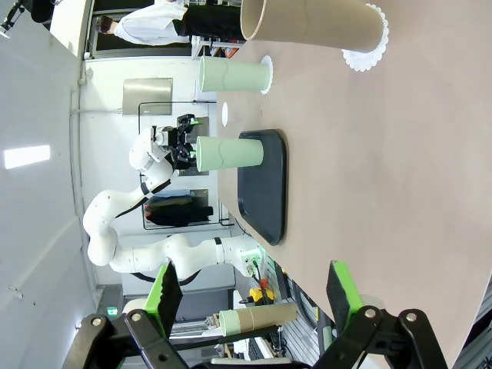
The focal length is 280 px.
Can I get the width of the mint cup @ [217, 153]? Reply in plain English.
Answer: 68 millimeters, roughly.
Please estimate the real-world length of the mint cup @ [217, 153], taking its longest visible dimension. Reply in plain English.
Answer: I'd put the mint cup @ [217, 153] at 164 millimeters.
